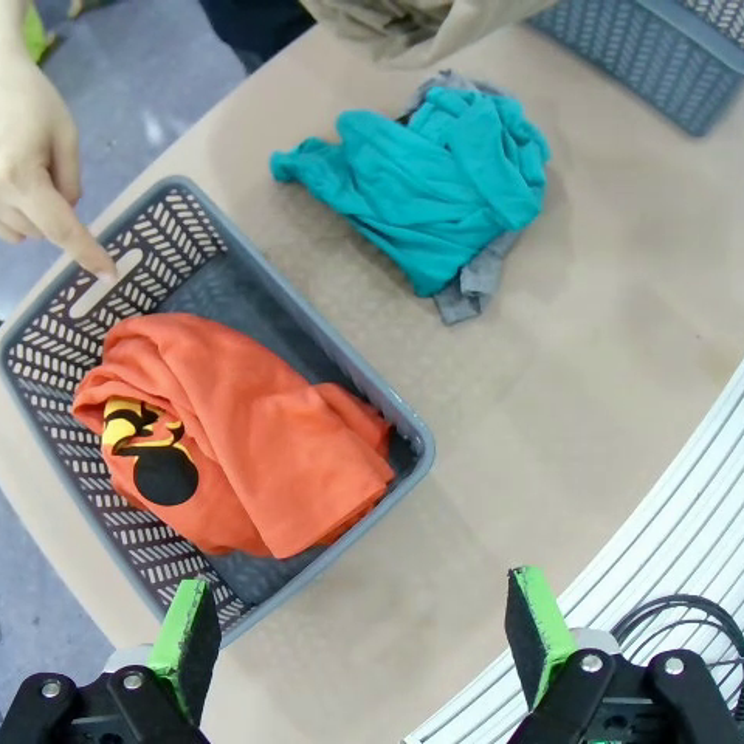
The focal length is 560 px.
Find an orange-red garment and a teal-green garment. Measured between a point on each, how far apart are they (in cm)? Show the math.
Orange-red garment: pixel (233, 436), depth ≈ 39.4 cm
Teal-green garment: pixel (440, 177), depth ≈ 44.9 cm
Gap in the image plane ≈ 27.0 cm
Depth gap = 44.9 - 39.4 = 5.5 cm
Straight-line distance = sqrt(gap in the image plane^2 + depth gap^2) = sqrt(27.0^2 + 5.5^2) = 27.6 cm
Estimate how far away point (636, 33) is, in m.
0.42
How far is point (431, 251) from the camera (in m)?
0.46
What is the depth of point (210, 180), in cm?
54.5
